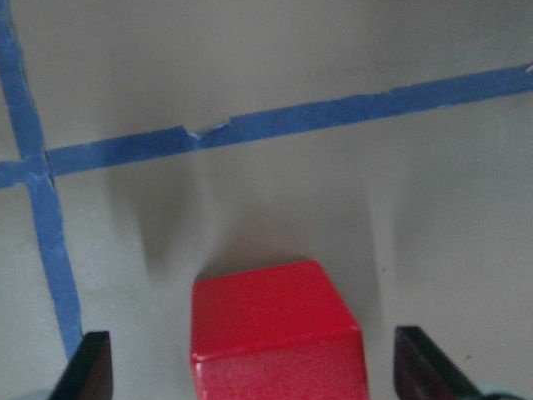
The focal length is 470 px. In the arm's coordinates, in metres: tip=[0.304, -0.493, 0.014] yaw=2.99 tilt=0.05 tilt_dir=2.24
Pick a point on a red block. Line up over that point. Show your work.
Red block: at (276, 336)
Spot straight below the gripper: (249, 338)
Gap right in the picture ≈ 0.005 m
Gap up in the picture ≈ 0.014 m
Picture right, in the arm's axes = (cos(yaw), sin(yaw)) = (cos(2.99), sin(2.99)) = (-0.989, 0.151)
Picture up, in the arm's axes = (-sin(yaw), cos(yaw)) = (-0.151, -0.989)
Move = gap right × picture right + gap up × picture up = 0.005 × (-0.989, 0.151) + 0.014 × (-0.151, -0.989) = (-0.007, -0.013) m
Target = tip + move = (0.304, -0.493) + (-0.007, -0.013) = (0.297, -0.506) m
Distance to move = √((-0.007)² + (-0.013)²) = 0.015 m
Already lined up (within 0.02 m)? 0.015 < 0.02, so yes
